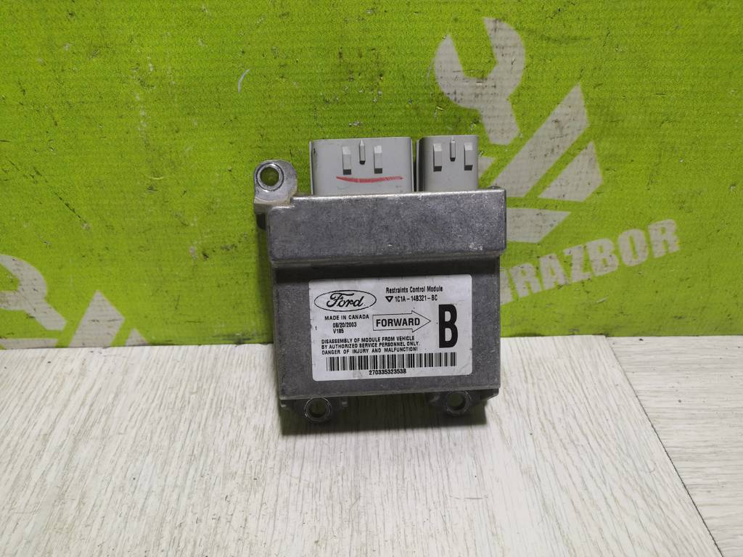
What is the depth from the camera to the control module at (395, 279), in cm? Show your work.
Opposite edges: (322, 139), (322, 422)
Actual size across the line of sight ≈ 13.3 cm
Size in pixels = 422 - 139 = 283 px
Focal length ≈ 580 px
Distance = focal length * actual size / size in pixels = 580 * 13.3 / 283 = 27.3 cm
